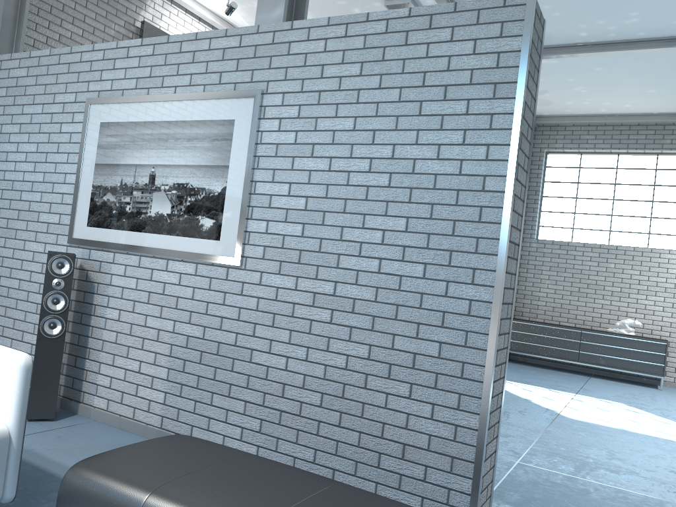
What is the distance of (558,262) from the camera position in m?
9.41

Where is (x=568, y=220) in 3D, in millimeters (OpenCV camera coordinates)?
(3767, -535, 9585)

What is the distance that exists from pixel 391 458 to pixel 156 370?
1576mm

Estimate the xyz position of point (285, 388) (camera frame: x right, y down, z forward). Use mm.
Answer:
(-279, 717, 3111)

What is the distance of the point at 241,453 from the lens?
95.8 inches

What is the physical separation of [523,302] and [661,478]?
5.76 m

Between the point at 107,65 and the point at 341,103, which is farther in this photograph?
the point at 107,65

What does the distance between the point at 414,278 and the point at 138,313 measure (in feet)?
6.06

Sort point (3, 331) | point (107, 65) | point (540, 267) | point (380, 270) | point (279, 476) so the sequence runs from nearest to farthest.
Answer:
point (279, 476) < point (380, 270) < point (107, 65) < point (3, 331) < point (540, 267)

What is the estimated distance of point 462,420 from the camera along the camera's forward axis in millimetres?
2655

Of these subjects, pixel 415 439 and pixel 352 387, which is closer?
pixel 415 439

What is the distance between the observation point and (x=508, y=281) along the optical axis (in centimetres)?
274

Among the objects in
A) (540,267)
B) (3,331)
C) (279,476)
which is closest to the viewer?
(279,476)

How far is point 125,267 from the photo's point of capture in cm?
375

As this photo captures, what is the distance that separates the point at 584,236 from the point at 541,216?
749 millimetres

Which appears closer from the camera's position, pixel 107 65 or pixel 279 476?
pixel 279 476

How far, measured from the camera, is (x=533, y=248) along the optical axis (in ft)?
31.6

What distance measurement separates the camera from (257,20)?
3.44m

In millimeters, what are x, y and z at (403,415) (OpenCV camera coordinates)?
(313, 772, 2788)

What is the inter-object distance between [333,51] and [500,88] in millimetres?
943

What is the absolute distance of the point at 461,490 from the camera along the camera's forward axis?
2.63m

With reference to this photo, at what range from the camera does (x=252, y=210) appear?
3308 mm

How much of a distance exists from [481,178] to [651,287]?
7.34 m
